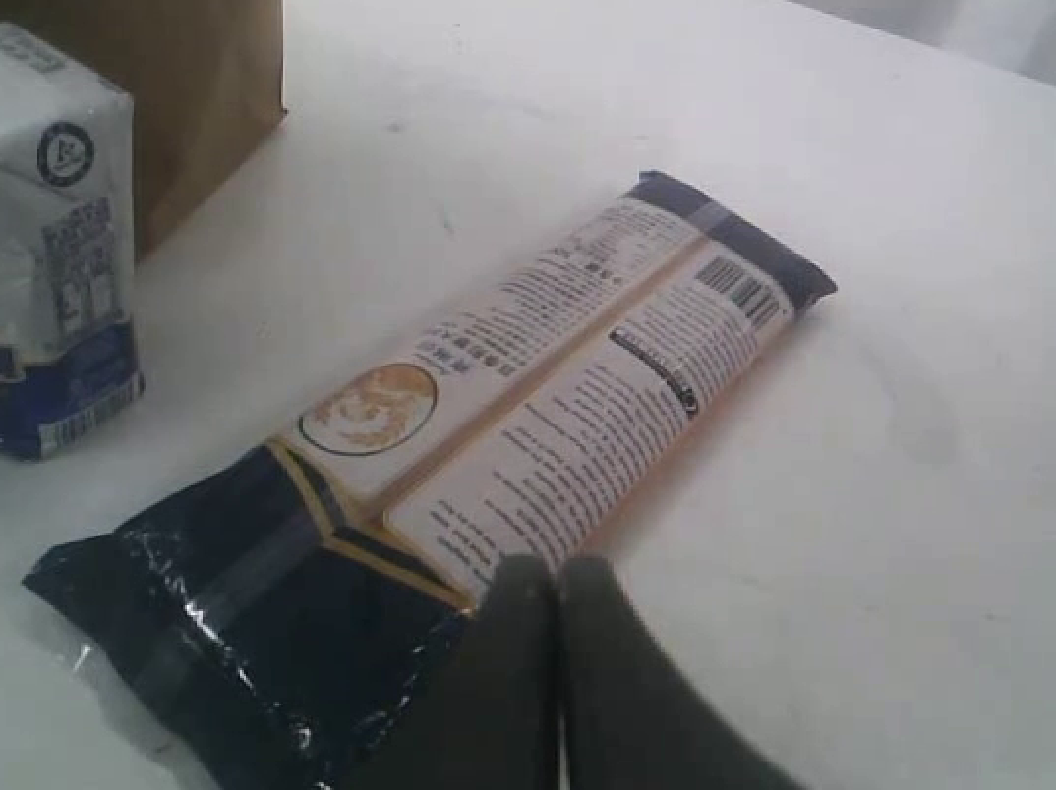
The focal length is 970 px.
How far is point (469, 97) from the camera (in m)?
0.484
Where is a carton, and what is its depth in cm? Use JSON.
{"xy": [18, 240], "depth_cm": 23.1}
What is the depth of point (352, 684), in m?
0.232
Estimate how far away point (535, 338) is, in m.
0.325
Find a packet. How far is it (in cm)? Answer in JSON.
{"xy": [502, 439], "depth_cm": 29.1}
